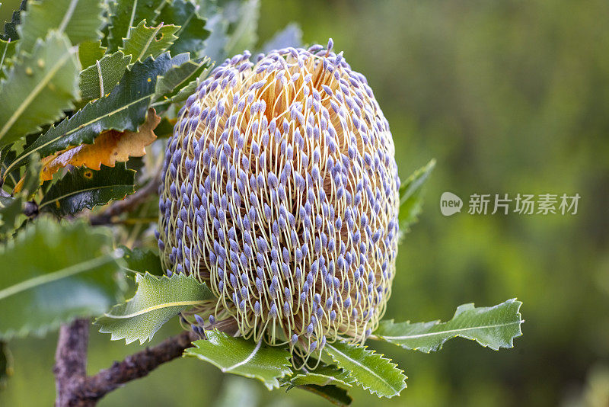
Is the banksia flower cone's width under 120 mm?
Yes.
Estimate depth: the banksia flower cone. Report lengths in millimeters.
Approximately 290 mm.
